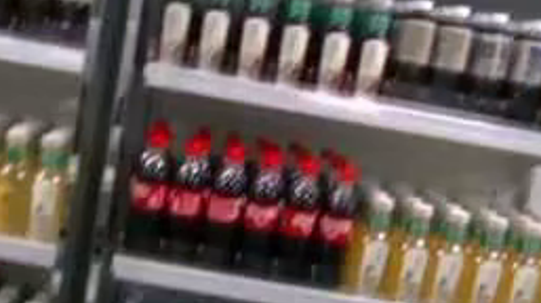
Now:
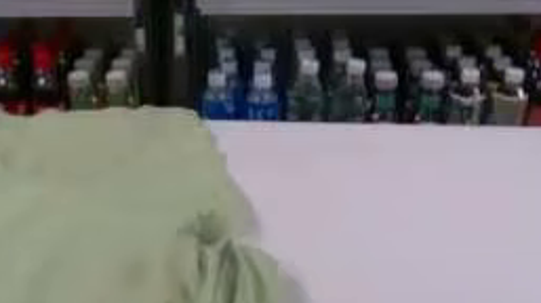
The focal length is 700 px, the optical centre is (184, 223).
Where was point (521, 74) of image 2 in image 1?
out of view
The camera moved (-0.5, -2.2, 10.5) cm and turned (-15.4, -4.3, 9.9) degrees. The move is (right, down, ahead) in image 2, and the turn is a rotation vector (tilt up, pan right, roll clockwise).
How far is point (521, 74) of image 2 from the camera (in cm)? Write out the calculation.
In image 1: out of view, so can't triangulate
Depth ≈ 120.1 cm
